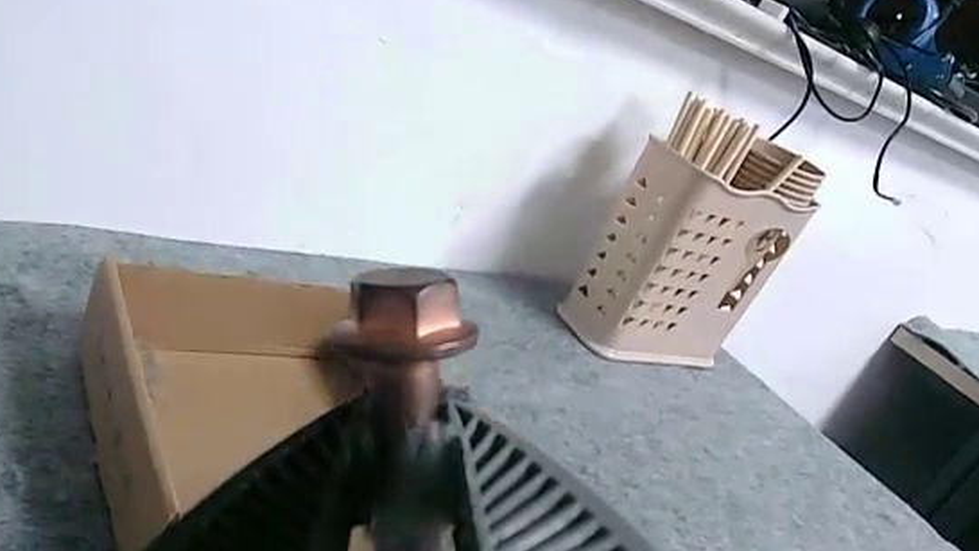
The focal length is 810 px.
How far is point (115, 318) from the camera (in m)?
0.335
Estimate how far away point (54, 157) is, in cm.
44.9
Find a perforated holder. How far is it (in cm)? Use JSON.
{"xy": [687, 252], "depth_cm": 58.6}
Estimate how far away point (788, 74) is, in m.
0.701
